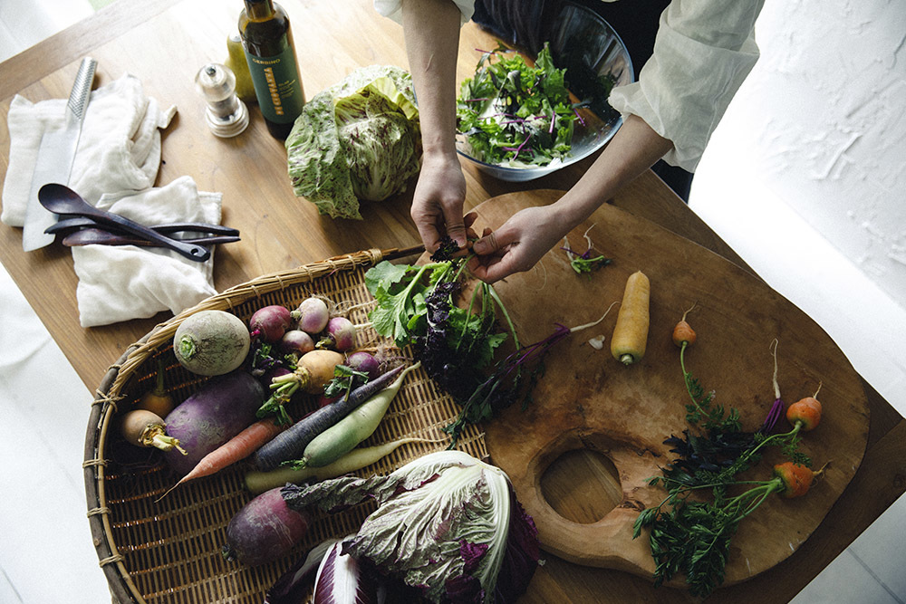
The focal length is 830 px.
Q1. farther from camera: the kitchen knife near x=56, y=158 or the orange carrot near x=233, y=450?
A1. the kitchen knife

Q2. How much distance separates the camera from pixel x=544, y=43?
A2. 116.0 centimetres

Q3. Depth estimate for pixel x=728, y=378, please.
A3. 102.0 centimetres

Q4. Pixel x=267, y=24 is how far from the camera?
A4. 98.1 centimetres

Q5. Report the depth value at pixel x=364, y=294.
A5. 104.7 centimetres

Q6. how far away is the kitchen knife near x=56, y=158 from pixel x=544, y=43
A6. 68.2 centimetres

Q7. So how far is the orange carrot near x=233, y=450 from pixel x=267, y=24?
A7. 49.9 centimetres

